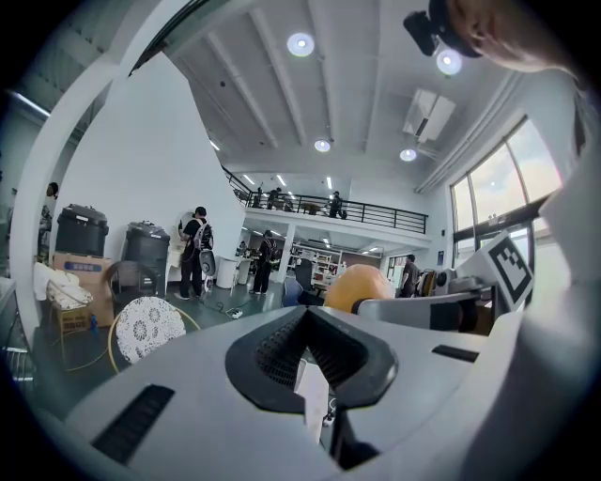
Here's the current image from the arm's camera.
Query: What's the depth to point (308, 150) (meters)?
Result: Around 5.211 m.
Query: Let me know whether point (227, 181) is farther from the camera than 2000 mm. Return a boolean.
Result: True
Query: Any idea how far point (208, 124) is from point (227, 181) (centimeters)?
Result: 400.6 cm
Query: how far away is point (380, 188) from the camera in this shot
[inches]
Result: 190.1 in from the camera.
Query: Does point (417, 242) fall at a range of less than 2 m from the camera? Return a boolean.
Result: False
